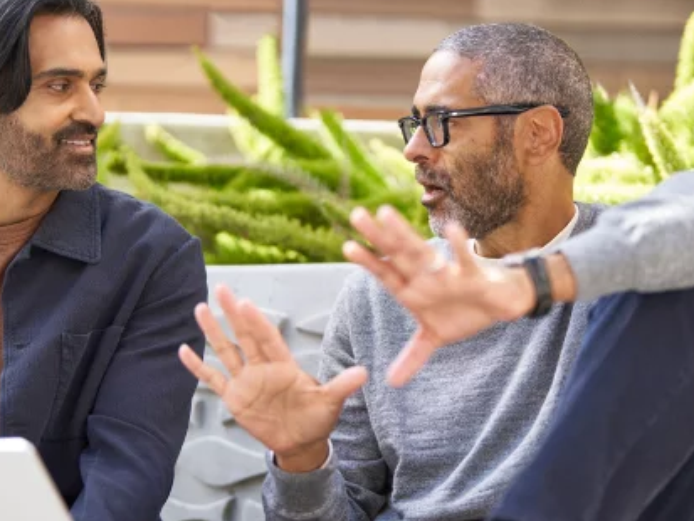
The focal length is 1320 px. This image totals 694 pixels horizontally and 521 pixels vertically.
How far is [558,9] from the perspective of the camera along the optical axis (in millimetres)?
4133

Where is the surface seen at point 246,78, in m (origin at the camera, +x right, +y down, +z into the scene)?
(-0.30, -0.55, 4.03)

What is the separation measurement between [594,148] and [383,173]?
1.65 feet

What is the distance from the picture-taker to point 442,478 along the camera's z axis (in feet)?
6.19

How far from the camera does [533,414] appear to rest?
6.05ft

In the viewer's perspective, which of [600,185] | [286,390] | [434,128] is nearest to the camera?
[286,390]

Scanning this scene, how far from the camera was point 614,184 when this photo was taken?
2754 mm

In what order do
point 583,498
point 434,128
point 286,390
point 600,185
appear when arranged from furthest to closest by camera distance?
point 600,185
point 434,128
point 286,390
point 583,498

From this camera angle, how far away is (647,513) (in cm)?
150

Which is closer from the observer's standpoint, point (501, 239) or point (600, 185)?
point (501, 239)

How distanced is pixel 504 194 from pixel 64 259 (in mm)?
677

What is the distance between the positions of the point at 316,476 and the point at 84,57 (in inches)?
28.4

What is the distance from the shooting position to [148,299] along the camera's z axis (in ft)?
6.37

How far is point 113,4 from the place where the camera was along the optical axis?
155 inches

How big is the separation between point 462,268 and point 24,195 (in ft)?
2.85

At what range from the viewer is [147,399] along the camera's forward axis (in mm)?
1850

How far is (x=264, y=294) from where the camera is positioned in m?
2.48

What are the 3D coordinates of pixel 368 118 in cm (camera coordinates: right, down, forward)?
(7, -43, 407)

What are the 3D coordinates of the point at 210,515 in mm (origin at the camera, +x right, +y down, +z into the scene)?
(-256, 478, 2475)

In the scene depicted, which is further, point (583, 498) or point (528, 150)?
point (528, 150)

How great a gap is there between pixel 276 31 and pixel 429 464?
251 centimetres

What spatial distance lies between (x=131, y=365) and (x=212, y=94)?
90.6 inches

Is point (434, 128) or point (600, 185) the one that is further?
point (600, 185)
